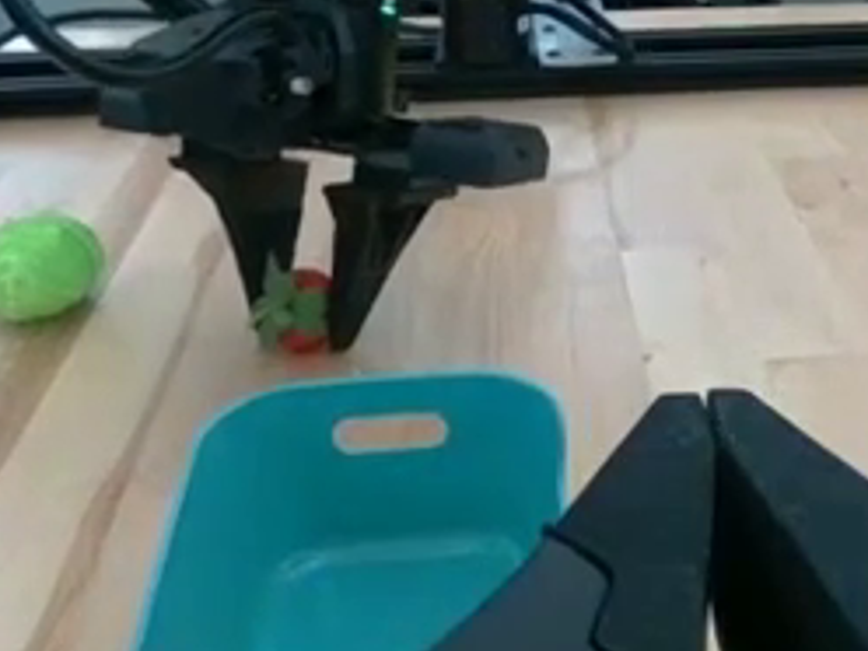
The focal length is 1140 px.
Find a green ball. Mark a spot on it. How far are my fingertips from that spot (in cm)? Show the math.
Where the fingertips would meet: pixel (698, 436), depth: about 10.9 cm
Green ball: pixel (36, 267), depth: about 47.4 cm
Ahead = object depth - fingertip depth = 47.4 - 10.9 = 36.5 cm
Right of the fingertips: about -24.1 cm
Down from the fingertips: about -0.8 cm
Distance = sqrt(ahead^2 + right^2 + down^2) = sqrt(36.5^2 + (-24.1)^2 + (-0.8)^2) = 43.7 cm
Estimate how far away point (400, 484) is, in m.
0.355
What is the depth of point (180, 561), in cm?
29.8
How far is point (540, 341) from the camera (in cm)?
47.6
